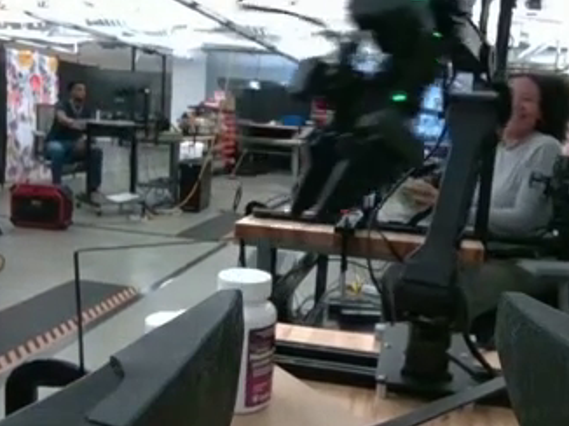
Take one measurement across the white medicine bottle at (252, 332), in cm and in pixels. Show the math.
True span ≈ 13.9 cm
Opposite edges: (243, 269), (263, 407)
Span in pixels = √((263 - 243)² + (407 - 269)²) = 139 px
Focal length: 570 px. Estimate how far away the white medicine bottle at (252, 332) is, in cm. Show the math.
Distance from the camera = focal length × true span / span in pixels = 570 × 13.9 / 139 = 57.0 cm
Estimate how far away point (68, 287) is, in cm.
353.5
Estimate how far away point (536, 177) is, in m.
0.75
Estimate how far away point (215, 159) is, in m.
5.69
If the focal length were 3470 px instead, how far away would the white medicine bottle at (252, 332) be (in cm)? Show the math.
Distance from the camera = focal length × true span / span in pixels = 3470 × 13.9 / 139 = 347.0 cm
